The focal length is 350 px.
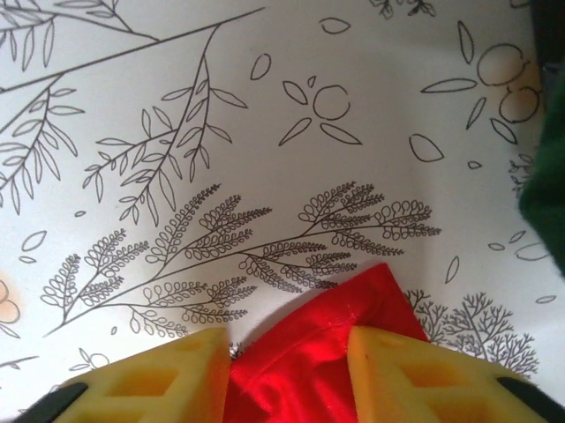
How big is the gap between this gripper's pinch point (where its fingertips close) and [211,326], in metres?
0.022

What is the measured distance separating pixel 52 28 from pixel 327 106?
0.212 feet

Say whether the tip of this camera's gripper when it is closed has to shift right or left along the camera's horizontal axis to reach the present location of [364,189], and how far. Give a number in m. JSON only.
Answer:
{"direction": "right", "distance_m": 0.018}

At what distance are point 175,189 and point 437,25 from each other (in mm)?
70

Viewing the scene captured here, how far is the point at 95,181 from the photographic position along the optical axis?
0.086m

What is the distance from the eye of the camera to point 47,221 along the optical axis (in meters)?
0.090

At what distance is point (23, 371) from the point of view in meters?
0.104

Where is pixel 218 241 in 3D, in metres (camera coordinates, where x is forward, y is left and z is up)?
(0.088, 0.017, -0.008)

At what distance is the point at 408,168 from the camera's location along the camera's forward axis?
0.081m

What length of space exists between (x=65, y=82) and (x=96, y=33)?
1.4 cm

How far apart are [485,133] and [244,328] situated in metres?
0.078

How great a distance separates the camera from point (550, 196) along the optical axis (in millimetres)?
75

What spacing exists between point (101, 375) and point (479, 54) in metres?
0.101

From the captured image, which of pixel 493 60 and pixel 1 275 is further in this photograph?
pixel 1 275

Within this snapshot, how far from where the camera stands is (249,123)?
0.263 feet

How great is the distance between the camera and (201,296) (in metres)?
0.093

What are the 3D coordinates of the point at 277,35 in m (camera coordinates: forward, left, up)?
(0.075, 0.002, 0.038)

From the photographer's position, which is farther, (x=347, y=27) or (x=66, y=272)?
(x=66, y=272)

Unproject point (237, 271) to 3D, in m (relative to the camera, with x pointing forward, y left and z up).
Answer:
(0.090, 0.013, -0.016)

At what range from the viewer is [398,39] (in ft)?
0.241

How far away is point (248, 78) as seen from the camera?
3.05 inches

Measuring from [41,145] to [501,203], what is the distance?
0.372 feet

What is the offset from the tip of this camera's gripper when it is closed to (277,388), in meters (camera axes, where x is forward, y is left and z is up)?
(0.003, 0.003, -0.014)

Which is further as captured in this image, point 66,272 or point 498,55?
point 66,272
